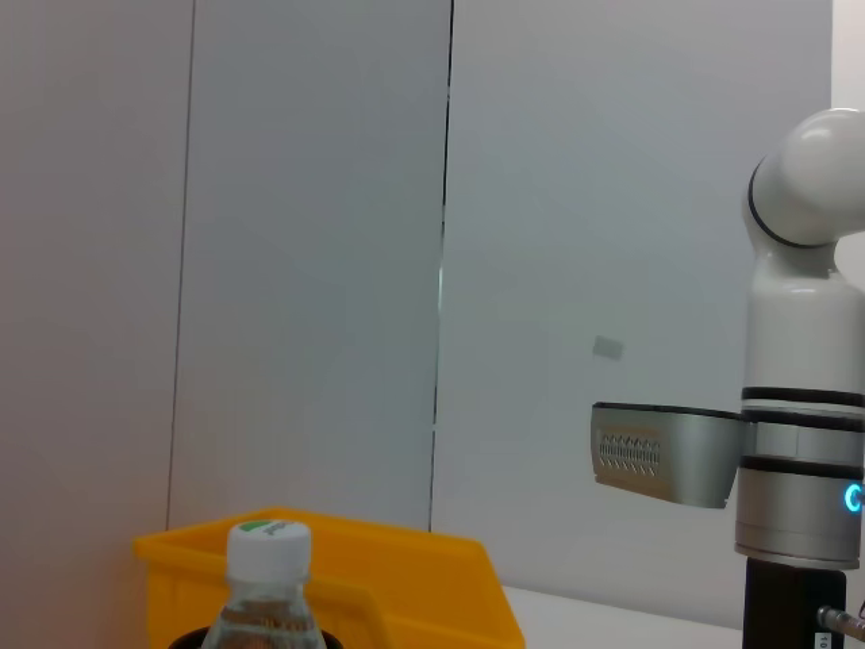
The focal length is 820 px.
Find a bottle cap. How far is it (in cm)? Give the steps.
Pixel: (268, 550)
Opposite edges: (227, 551), (310, 551)
Apparent size = 310 − 227 = 83 px
Actual size ≈ 3.0 cm
Distance = focal length × actual size ÷ apparent size = 820 × 3.0 ÷ 83 = 29.6 cm
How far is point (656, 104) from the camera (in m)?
0.86
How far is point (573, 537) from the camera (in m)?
0.88
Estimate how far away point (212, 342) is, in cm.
63.1
